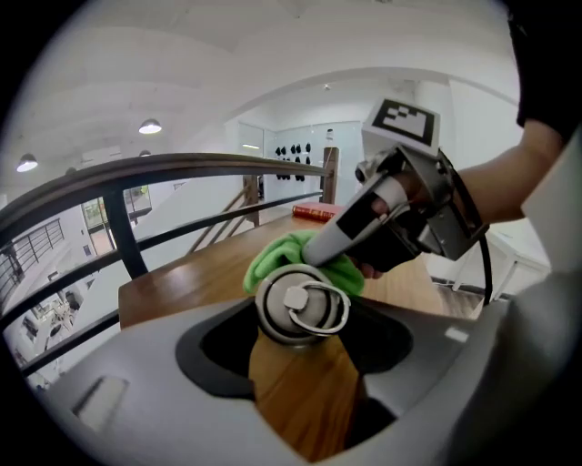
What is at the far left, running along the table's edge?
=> It is a dark railing with horizontal bars.
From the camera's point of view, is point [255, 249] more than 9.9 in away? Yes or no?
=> Yes
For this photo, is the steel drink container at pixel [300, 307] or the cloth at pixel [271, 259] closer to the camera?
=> The steel drink container
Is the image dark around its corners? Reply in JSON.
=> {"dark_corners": true}
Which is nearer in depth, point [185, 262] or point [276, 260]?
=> Point [276, 260]
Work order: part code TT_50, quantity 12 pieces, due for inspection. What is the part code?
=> The part code is TT_50.
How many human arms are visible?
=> Just one
